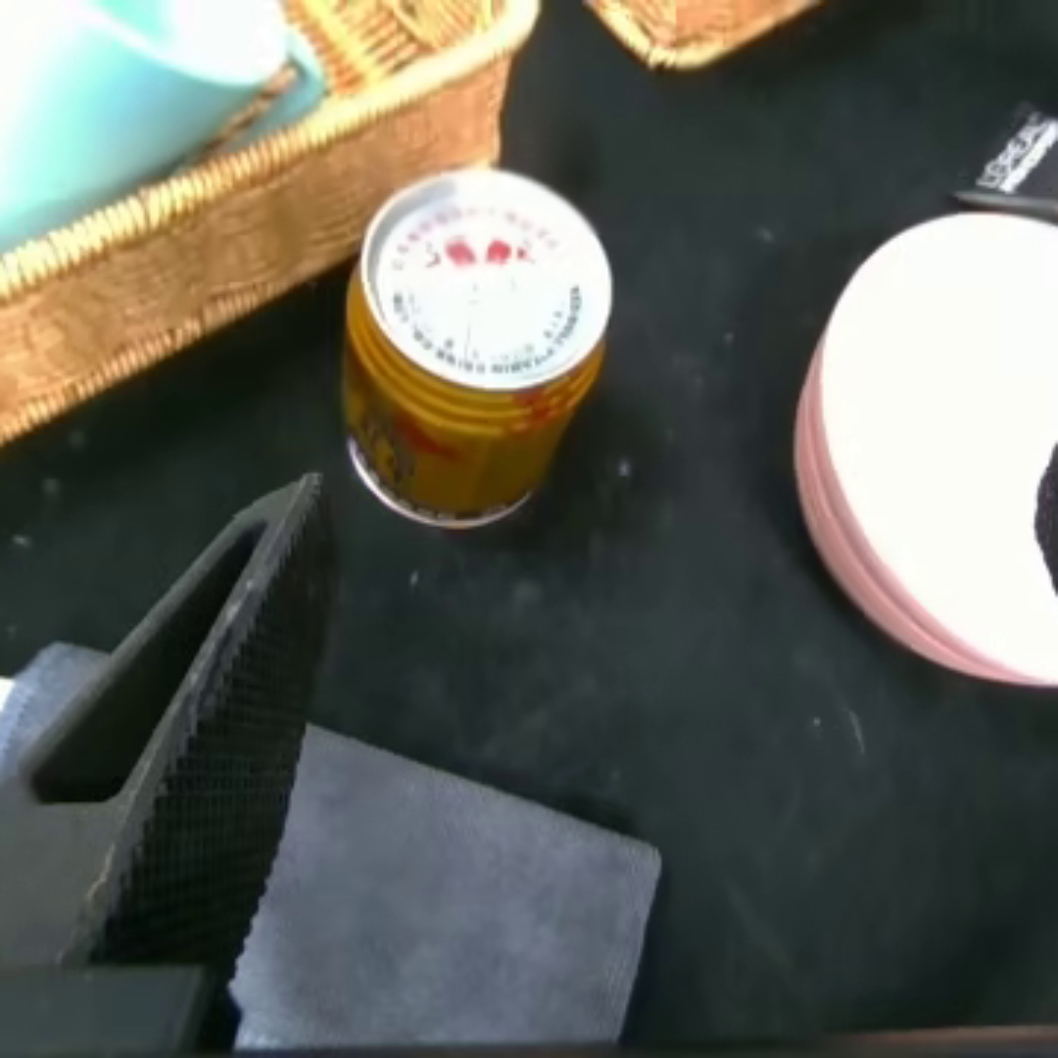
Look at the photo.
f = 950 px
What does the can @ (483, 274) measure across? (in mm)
A grasp on the can @ (483, 274) requires a jaw opening of about 60 millimetres.

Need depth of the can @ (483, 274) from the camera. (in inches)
In camera coordinates, the can @ (483, 274) has a depth of 8.8 inches.

